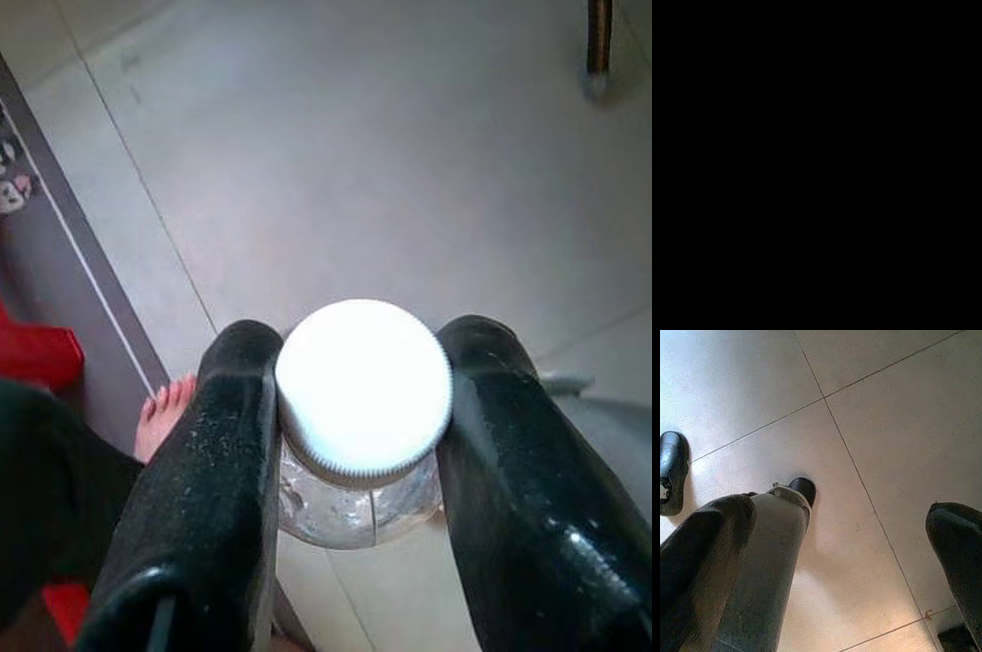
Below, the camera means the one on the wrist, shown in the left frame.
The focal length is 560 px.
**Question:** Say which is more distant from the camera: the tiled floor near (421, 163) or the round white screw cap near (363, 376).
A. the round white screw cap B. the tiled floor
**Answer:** B

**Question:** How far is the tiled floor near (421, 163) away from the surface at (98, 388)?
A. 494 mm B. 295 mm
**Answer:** A

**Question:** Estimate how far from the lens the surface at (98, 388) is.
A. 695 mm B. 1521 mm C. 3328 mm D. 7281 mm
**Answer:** A

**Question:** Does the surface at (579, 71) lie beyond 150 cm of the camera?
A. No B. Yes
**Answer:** A

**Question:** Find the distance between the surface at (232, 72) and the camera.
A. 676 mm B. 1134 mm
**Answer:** A

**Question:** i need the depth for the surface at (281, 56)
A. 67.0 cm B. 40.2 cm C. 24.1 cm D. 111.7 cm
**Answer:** A

